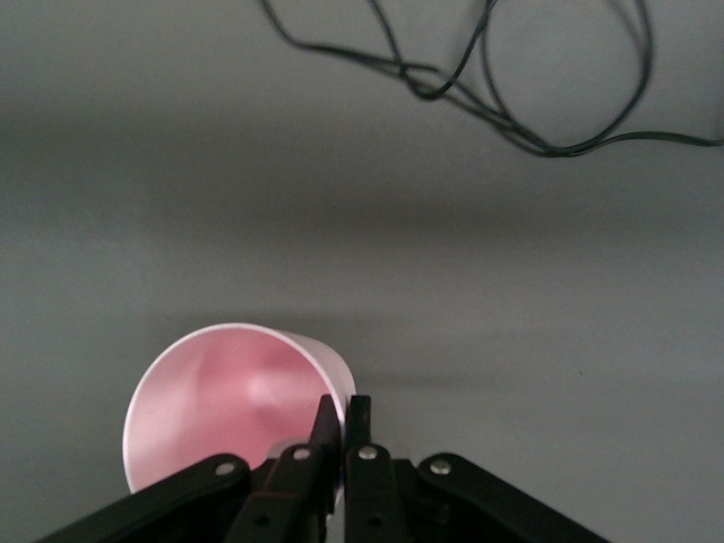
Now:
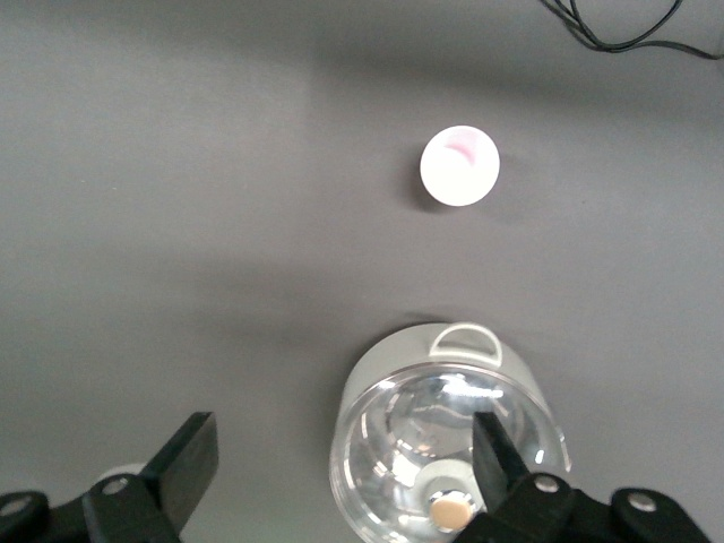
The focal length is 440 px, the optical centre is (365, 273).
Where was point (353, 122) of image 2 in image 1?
[215, 310]
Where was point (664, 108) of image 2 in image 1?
[666, 220]
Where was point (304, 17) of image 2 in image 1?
[122, 175]
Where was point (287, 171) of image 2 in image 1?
[129, 395]
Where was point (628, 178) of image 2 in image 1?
[640, 327]
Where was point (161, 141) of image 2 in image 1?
out of view
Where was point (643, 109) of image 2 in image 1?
[636, 226]
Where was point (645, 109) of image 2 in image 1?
[639, 226]
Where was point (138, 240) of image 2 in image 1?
out of view
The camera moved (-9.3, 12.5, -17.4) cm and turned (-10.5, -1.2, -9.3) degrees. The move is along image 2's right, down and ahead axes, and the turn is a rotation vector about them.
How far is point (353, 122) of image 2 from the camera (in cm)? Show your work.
Match in image 1: (215, 310)
Lens distortion: small
Without the rotation = (215, 310) rotated by (10.5, 1.2, 9.3) degrees = (227, 205)
Disparity in x = 227 - 353 = -126 px
Pixels from centre = 227 - 365 = -138 px
Depth = (focal length * move right - pixels from centre * move ahead) / disparity = (440 * (-9.3) - (-138) * (-17.4)) / (-126) = (-4092 - 2401.2) / (-126) = -6493.2 / (-126) = 51.5 cm
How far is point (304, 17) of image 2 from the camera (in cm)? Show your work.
Match in image 1: (122, 175)
Lens distortion: small
Without the rotation = (122, 175) rotated by (10.5, 1.2, 9.3) degrees = (144, 47)
Disparity in x = 144 - 304 = -160 px
Pixels from centre = 144 - 365 = -221 px
Depth = (focal length * move right - pixels from centre * move ahead) / disparity = (440 * (-9.3) - (-221) * (-17.4)) / (-160) = (-4092 - 3845.4) / (-160) = -7937.4 / (-160) = 49.6 cm
